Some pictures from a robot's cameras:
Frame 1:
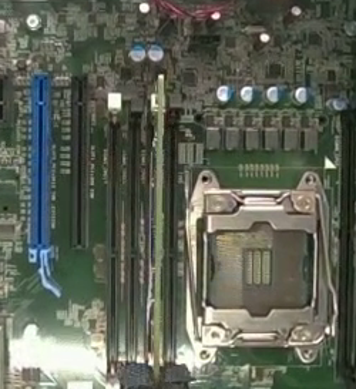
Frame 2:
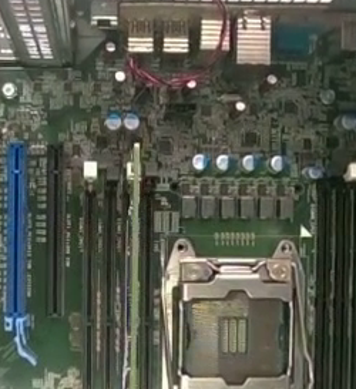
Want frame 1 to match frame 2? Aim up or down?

up

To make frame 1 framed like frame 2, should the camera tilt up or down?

up

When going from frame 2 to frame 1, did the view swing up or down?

down

